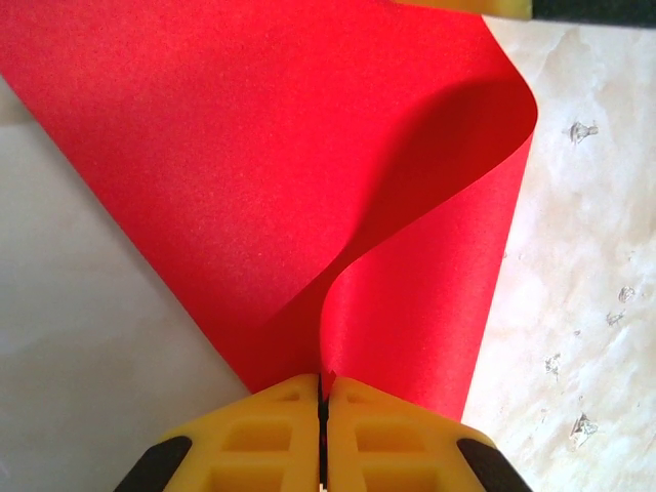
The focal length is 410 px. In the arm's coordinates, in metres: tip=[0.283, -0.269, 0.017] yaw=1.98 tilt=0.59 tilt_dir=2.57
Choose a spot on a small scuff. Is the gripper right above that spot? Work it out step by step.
Small scuff: pixel (584, 427)
Spot straight below the gripper: (317, 390)
Offset right in the image ≈ 0.119 m
Offset up in the image ≈ -0.044 m
Image right, in the arm's axes = (cos(yaw), sin(yaw)) = (cos(1.98), sin(1.98)) = (-0.398, 0.917)
Image up, in the arm's axes = (-sin(yaw), cos(yaw)) = (-0.917, -0.398)
Move = offset right · image right + offset up · image up = 0.119 · (-0.398, 0.917) + (-0.044) · (-0.917, -0.398) = (-0.007, 0.127) m
New position = tip + move = (0.283, -0.269) + (-0.007, 0.127) = (0.276, -0.142) m
Length of the move = √((-0.007)² + 0.127²) = 0.127 m
Lined up (within 0.02 m)? 0.127 ≥ 0.02, so no
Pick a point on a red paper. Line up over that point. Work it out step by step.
Red paper: pixel (311, 161)
Spot straight below the gripper: (317, 390)
Offset right in the image ≈ -0.003 m
Offset up in the image ≈ 0.054 m
Image right, in the arm's axes = (cos(yaw), sin(yaw)) = (cos(1.98), sin(1.98)) = (-0.398, 0.917)
Image up, in the arm's axes = (-sin(yaw), cos(yaw)) = (-0.917, -0.398)
Move = offset right · image right + offset up · image up = -0.003 · (-0.398, 0.917) + 0.054 · (-0.917, -0.398) = (-0.048, -0.024) m
New position = tip + move = (0.283, -0.269) + (-0.048, -0.024) = (0.235, -0.293) m
Length of the move = √((-0.048)² + (-0.024)²) = 0.054 m
Already lined up (within 0.02 m)? 0.054 ≥ 0.02, so no
